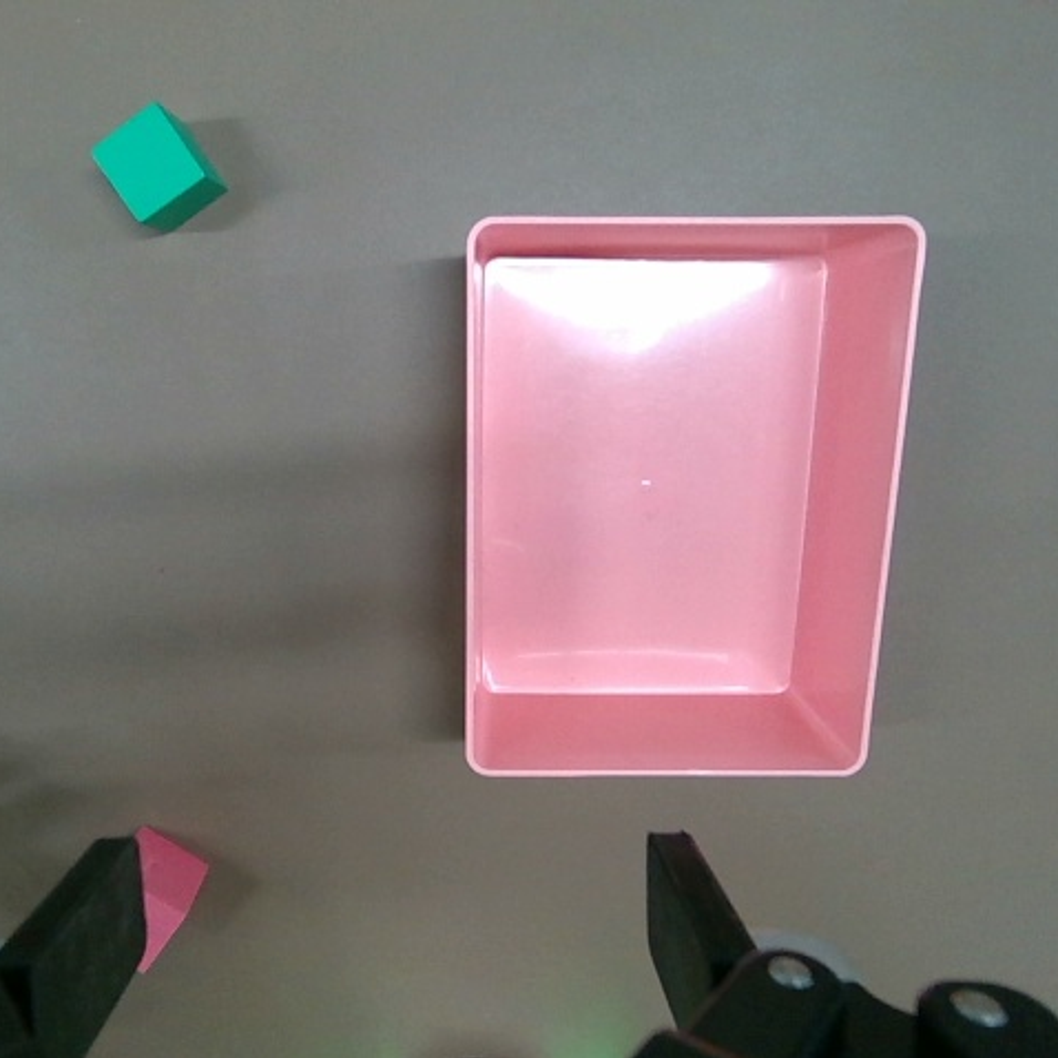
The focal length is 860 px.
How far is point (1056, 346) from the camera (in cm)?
54.8
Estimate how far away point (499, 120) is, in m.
0.524
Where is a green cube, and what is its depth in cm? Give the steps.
Pixel: (153, 164)
Opposite edges: (119, 196), (195, 143)
Apparent size = √((195 − 119)² + (196 − 143)²) = 93 px
Real size ≈ 5.4 cm
Distance from the camera = focal length × real size ÷ apparent size = 860 × 5.4 ÷ 93 = 49.9 cm
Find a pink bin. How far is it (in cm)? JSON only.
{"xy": [691, 381], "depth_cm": 55.8}
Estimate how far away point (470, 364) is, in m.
0.465
